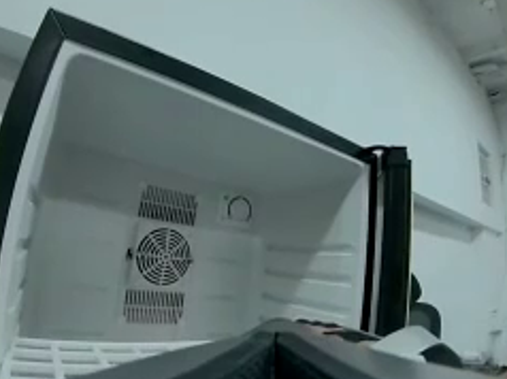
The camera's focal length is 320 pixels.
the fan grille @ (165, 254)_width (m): 0.080
